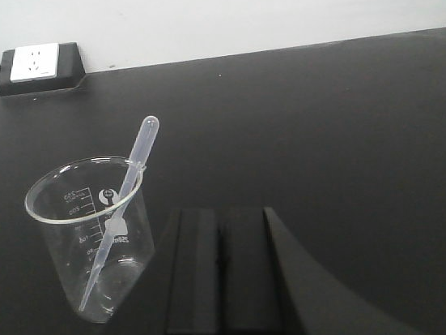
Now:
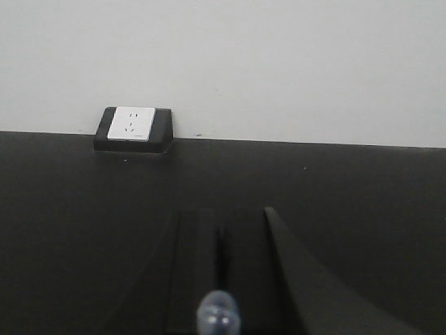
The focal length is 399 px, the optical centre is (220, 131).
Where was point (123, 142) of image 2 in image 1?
[29, 82]
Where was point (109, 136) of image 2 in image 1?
[12, 78]
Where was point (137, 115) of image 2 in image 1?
[39, 53]
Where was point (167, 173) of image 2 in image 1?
[81, 102]
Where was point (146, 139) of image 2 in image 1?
[54, 74]
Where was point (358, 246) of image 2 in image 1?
[270, 122]
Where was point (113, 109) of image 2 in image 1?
[12, 51]
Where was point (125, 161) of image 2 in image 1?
[34, 99]
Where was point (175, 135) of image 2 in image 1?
[87, 71]
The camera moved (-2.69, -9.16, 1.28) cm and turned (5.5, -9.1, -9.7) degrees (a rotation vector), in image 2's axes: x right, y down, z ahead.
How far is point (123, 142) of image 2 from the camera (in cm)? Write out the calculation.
Same point in image 1: (29, 82)
Lens distortion: small
Without the rotation = (29, 82) rotated by (-5.5, 9.1, 9.7) degrees = (110, 98)
Shift in y = 98 - 142 = -44 px
Pixels from centre = 98 - 131 = -33 px
Depth = (focal length · move down - pixels from centre · move ahead) / shift = (399 · (-9.16) - (-33) · 1.28) / (-44) = (-3654.84 - (-42.24)) / (-44) = -3612.6 / (-44) = 82.1 cm
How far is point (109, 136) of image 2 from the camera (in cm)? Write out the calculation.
Same point in image 1: (12, 78)
Lens distortion: small
Without the rotation = (12, 78) rotated by (-5.5, 9.1, 9.7) degrees = (96, 92)
Shift in y = 92 - 136 = -44 px
Pixels from centre = 92 - 131 = -39 px
Depth = (focal length · move down - pixels from centre · move ahead) / shift = (399 · (-9.16) - (-39) · 1.28) / (-44) = (-3654.84 - (-49.92)) / (-44) = -3604.92 / (-44) = 81.9 cm
